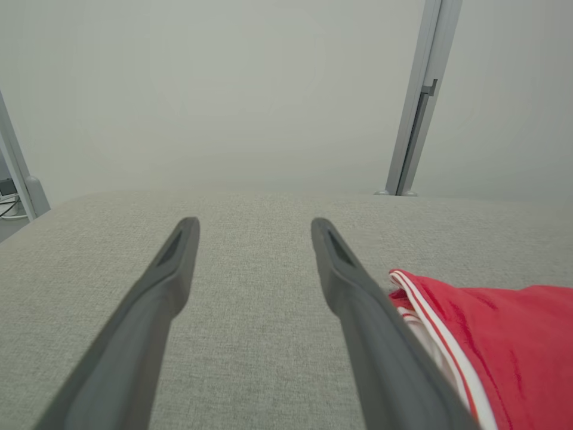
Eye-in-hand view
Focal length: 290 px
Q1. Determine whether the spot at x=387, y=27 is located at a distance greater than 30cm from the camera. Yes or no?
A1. Yes.

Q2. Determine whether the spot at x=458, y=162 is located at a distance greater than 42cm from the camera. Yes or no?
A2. Yes.

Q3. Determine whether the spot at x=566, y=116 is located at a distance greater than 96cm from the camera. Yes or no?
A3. No.

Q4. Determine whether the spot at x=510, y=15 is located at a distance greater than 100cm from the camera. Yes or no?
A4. No.

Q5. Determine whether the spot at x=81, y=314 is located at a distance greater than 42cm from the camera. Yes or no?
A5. No.

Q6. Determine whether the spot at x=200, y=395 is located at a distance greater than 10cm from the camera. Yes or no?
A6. Yes.

